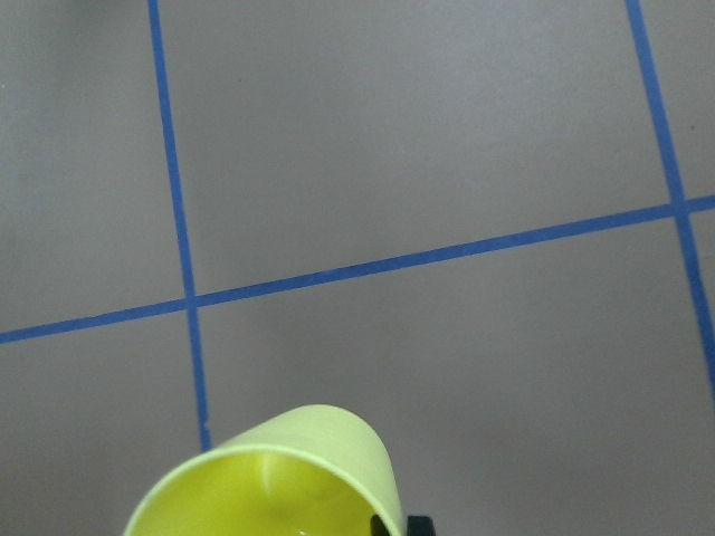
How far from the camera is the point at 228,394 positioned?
436 mm

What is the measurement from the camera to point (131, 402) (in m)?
0.452

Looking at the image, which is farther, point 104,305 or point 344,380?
point 104,305

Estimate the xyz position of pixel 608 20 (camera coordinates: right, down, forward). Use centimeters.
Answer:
(19.7, -19.3, 40.4)

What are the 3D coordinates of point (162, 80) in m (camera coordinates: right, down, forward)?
(-0.180, -0.171, 0.475)

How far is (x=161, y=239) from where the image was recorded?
1.514 ft

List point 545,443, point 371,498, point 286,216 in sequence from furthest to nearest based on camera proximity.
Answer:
point 286,216 → point 545,443 → point 371,498

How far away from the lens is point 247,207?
0.449 meters

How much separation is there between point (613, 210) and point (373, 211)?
0.185m

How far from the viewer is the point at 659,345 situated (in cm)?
37.7

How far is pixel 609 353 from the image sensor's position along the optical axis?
38.3 cm

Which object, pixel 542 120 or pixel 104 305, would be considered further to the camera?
pixel 104 305

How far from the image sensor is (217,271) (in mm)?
448

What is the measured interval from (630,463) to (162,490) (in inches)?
13.80

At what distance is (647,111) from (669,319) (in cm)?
15.9

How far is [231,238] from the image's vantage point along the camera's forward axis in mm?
449

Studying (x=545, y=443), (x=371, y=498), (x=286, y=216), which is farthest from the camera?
(x=286, y=216)

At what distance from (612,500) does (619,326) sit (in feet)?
0.415

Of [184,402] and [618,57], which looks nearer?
[618,57]

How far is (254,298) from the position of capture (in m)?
0.440

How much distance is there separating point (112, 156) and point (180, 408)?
0.239 metres

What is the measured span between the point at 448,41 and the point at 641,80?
0.153 meters

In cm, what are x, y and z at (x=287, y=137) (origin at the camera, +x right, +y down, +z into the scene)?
(-6.1, -11.1, 44.7)
